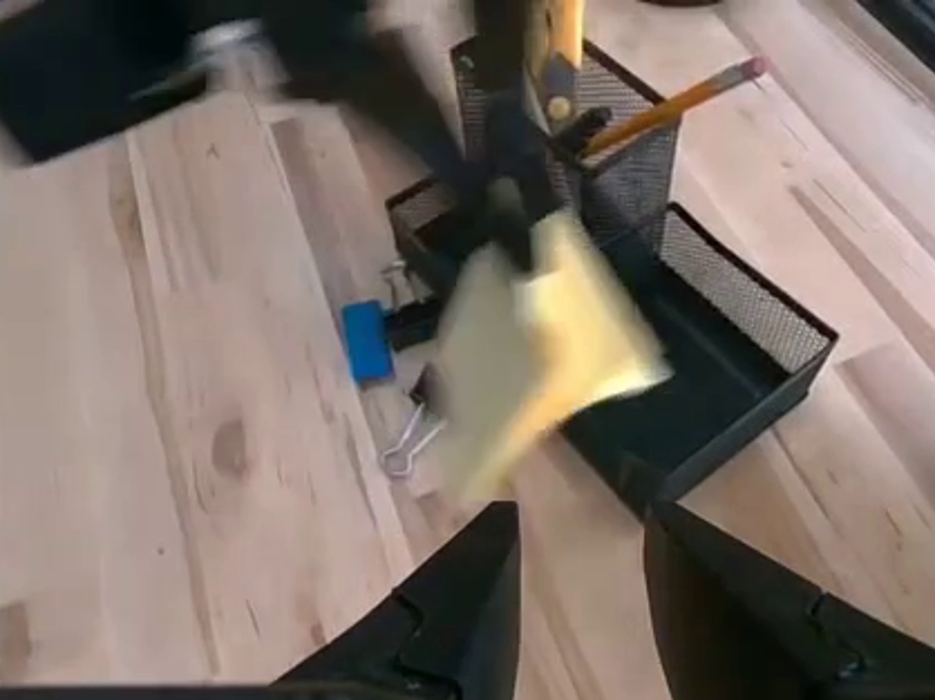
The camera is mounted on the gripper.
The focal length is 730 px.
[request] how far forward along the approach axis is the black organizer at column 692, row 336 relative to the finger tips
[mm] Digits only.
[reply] 256
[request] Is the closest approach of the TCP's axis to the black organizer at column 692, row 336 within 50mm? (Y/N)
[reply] N
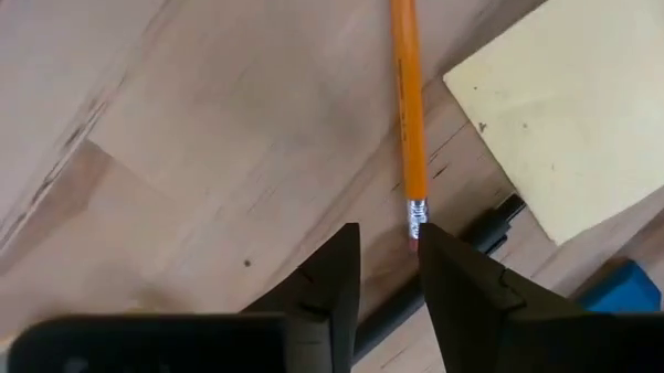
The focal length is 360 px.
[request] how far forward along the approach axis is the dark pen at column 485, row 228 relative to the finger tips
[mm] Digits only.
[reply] 18
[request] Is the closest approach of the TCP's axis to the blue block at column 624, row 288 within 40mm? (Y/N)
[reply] N
